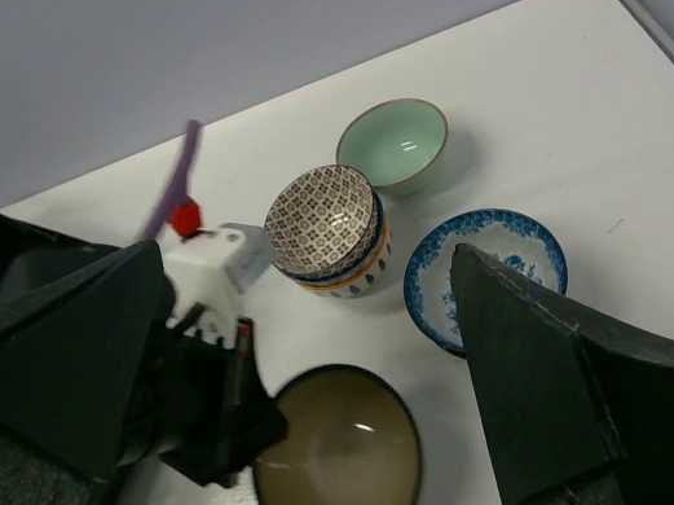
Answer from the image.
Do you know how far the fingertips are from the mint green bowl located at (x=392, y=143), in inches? 16.8
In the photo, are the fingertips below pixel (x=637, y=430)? no
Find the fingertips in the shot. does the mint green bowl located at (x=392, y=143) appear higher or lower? higher
